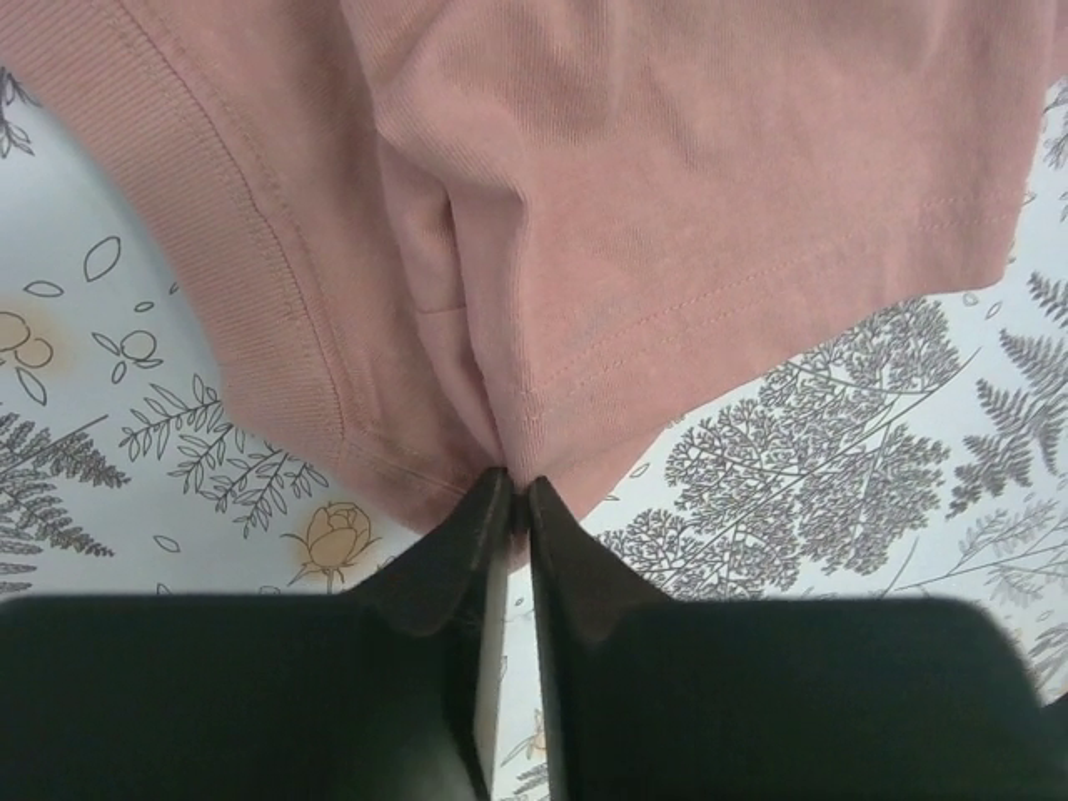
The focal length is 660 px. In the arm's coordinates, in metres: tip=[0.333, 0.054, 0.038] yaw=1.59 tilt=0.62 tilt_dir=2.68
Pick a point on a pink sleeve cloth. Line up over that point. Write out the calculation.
Pink sleeve cloth: at (473, 234)
Where the gripper would land: (514, 485)
Gap right in the image ≈ -0.008 m
Gap up in the image ≈ 0.056 m
Image right, in the arm's axes = (cos(yaw), sin(yaw)) = (cos(1.59), sin(1.59)) = (-0.019, 1.000)
Image up, in the arm's axes = (-sin(yaw), cos(yaw)) = (-1.000, -0.019)
Move = gap right * image right + gap up * image up = -0.008 * (-0.019, 1.000) + 0.056 * (-1.000, -0.019) = (-0.056, -0.009) m
Target = tip + move = (0.333, 0.054) + (-0.056, -0.009) = (0.277, 0.045) m
Distance to move = sqrt((-0.056)^2 + (-0.009)^2) = 0.057 m
Lined up before moving (within 0.02 m)? 0.057 >= 0.02, so no
